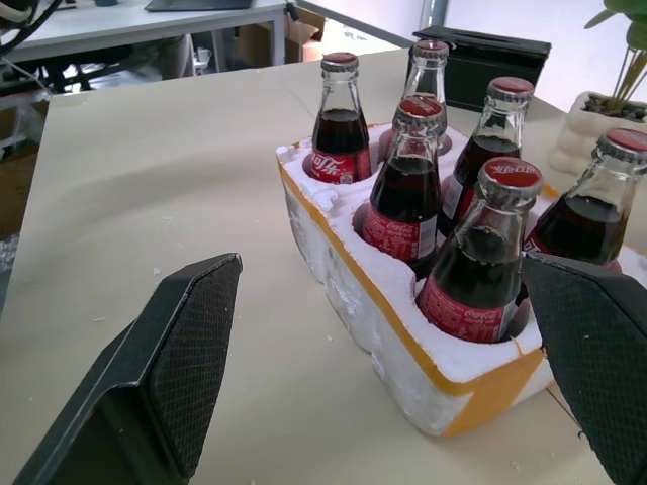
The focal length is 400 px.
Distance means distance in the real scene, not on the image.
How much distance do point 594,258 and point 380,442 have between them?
0.18m

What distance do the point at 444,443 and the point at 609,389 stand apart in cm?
23.3

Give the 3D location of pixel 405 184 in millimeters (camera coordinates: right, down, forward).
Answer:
(53, -35, 245)

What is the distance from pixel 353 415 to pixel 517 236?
0.562 ft

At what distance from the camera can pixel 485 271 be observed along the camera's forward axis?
0.649ft

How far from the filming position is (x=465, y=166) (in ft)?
0.94

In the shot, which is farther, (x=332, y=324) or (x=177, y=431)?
(x=332, y=324)

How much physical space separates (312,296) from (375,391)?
0.341 ft

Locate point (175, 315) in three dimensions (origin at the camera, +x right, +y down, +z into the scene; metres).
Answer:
(-0.024, 0.013, 0.067)

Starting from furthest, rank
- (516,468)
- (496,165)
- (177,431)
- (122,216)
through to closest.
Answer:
(122,216), (516,468), (496,165), (177,431)

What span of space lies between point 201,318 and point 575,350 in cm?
7.3

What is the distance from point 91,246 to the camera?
0.42 m

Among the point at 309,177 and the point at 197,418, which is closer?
the point at 197,418

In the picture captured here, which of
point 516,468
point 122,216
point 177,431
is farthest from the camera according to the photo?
point 122,216

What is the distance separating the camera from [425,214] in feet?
0.84

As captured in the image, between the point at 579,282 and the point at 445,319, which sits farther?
the point at 445,319

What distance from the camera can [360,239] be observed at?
26.8 cm

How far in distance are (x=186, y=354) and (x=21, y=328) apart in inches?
14.42

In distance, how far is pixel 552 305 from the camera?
8.8 centimetres

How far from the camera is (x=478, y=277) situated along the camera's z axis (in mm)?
200

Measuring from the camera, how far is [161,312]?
0.07 meters

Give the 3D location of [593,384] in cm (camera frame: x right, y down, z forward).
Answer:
(5.0, 2.6, 7.2)

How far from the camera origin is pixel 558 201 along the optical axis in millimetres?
232
